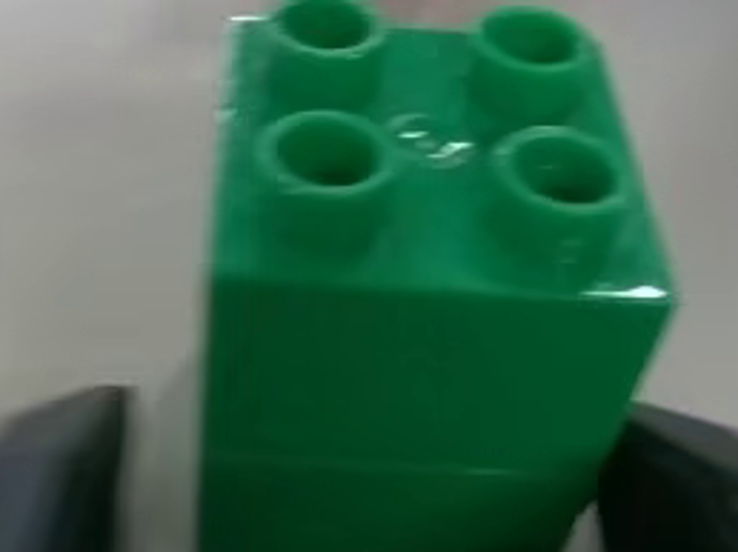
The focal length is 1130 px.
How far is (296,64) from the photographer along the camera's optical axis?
90 mm

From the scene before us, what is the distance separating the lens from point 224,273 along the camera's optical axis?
7.8 centimetres

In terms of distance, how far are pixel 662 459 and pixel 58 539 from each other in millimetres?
46

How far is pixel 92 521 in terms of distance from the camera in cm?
8.5

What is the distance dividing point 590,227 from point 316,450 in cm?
2.8

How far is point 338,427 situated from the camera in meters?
0.087

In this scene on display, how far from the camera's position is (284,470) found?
91mm

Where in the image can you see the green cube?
(436,313)

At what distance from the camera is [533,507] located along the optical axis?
95mm

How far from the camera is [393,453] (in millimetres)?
90

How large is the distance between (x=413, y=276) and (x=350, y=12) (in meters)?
0.029

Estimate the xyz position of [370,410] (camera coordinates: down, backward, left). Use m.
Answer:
(0.010, -0.086, 0.000)

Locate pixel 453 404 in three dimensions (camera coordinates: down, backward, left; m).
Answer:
(0.010, -0.086, -0.006)

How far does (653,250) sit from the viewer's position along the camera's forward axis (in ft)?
0.275

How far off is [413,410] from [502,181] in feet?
0.061
